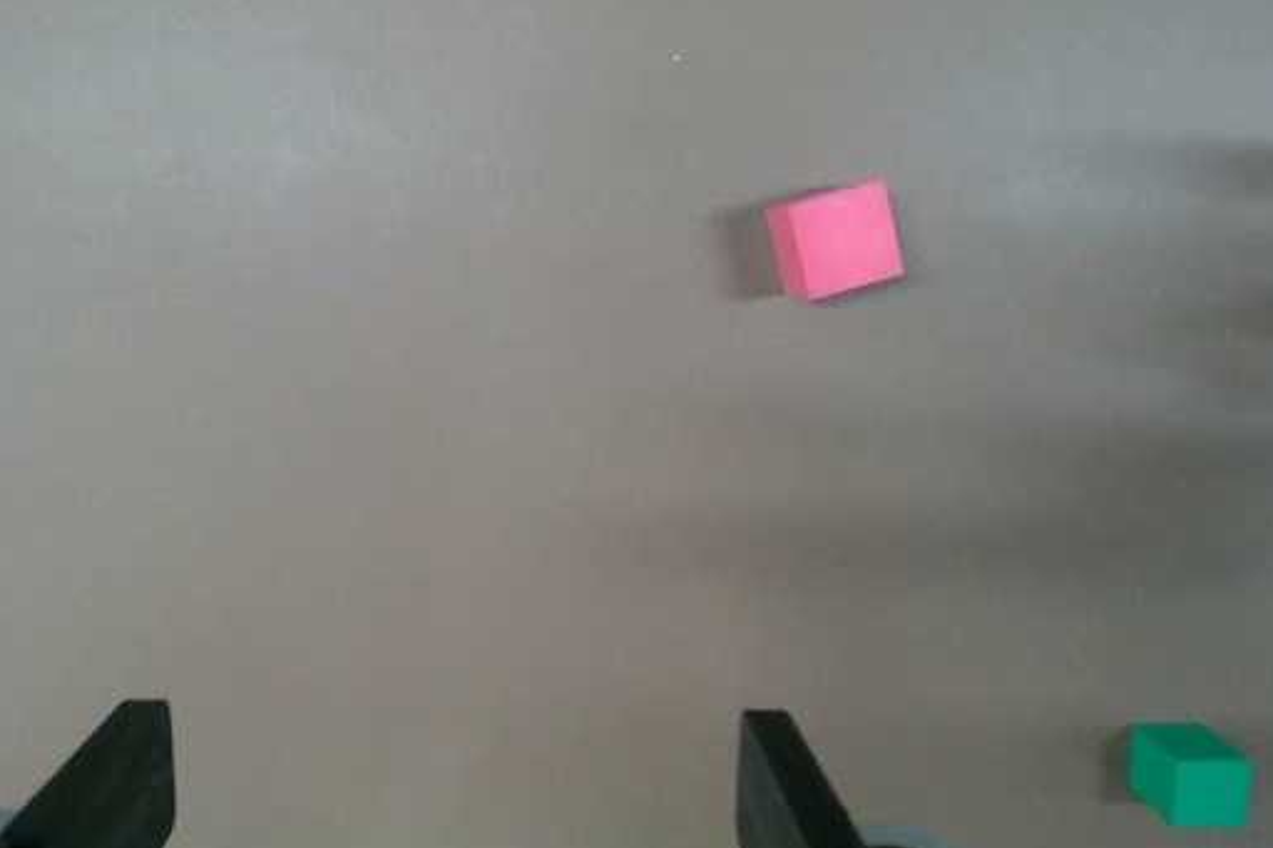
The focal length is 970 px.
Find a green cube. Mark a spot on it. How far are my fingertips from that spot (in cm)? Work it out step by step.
Where the fingertips would meet: pixel (456, 763), depth ≈ 16.4 cm
Green cube: pixel (1187, 772), depth ≈ 64.5 cm
Forward = object depth - fingertip depth = 64.5 - 16.4 = 48.1 cm
Right of the fingertips ≈ 46.3 cm
Down from the fingertips ≈ 19.0 cm
Total distance = √(forward² + right² + down²) = √(48.1² + 46.3² + 19.0²) = 69.4 cm
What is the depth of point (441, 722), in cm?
70.6
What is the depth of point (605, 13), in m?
0.622
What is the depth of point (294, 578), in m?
0.691
